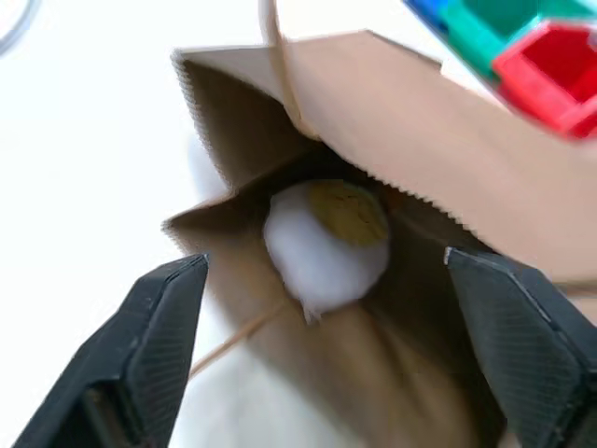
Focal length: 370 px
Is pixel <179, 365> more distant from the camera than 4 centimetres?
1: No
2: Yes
2
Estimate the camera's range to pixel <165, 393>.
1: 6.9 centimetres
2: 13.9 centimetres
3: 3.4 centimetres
1
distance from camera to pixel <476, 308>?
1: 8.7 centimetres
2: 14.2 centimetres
1
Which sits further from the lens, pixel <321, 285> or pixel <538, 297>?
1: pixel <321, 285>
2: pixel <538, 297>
1
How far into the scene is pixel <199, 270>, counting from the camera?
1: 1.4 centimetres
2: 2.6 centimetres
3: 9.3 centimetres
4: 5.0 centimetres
3
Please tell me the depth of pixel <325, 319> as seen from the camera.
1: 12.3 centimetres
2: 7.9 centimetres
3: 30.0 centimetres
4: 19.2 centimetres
4
